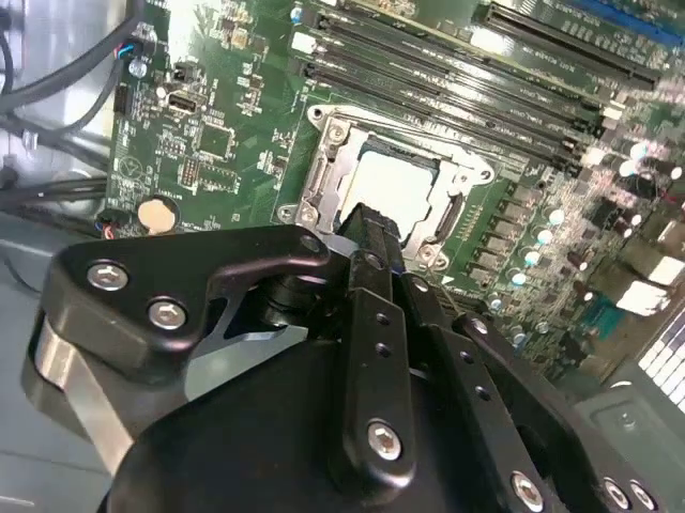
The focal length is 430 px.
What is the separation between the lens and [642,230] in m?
0.240

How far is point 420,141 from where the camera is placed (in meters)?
0.219

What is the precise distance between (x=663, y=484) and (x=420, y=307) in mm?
166

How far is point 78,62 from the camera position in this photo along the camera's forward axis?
16.2cm

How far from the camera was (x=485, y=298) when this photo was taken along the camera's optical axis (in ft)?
0.862

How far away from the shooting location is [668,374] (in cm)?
21.9

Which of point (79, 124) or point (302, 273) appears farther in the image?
point (79, 124)

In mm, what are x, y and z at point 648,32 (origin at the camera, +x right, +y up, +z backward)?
(142, 102, -193)

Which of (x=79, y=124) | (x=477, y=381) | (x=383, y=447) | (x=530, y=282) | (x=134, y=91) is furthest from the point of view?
(x=530, y=282)

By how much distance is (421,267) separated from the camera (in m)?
0.250

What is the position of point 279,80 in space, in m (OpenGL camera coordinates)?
(-0.030, 0.085, -0.208)

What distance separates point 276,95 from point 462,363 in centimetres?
16.7

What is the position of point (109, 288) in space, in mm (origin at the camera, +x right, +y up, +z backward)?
(-39, -6, -70)

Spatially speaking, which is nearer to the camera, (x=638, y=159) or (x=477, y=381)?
(x=477, y=381)

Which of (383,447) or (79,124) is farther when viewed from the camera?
(79,124)

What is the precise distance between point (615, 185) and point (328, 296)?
0.199 meters

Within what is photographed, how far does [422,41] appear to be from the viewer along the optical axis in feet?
0.647

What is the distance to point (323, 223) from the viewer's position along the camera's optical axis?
0.234 meters

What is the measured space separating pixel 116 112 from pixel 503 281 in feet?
0.774

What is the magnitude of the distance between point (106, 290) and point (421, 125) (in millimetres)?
181

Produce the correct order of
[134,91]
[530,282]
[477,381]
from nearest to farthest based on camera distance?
[477,381] < [134,91] < [530,282]

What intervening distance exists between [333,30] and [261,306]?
143mm

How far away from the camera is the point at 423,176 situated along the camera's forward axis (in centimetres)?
22.0
